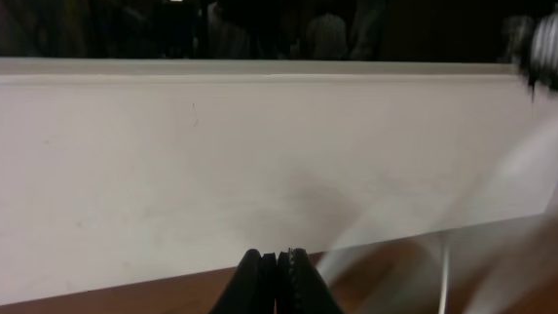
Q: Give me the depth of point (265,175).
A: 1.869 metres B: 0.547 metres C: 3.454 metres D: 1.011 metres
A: B
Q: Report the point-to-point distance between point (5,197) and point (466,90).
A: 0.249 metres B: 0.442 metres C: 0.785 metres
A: C
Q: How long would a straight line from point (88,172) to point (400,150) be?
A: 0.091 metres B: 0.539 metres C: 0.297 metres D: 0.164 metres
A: B
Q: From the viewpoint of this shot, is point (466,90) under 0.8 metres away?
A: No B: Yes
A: B
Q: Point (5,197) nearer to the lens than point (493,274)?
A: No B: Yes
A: B
